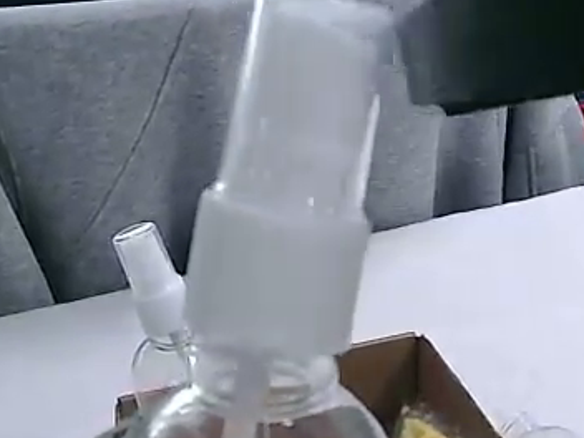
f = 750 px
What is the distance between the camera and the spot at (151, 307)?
12.4 in
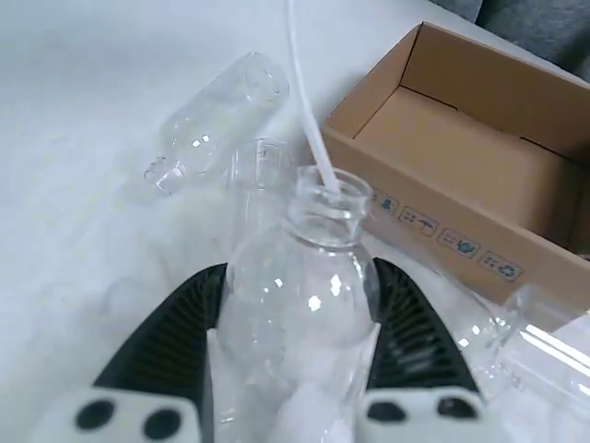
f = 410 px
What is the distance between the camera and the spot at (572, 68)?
15.2 in
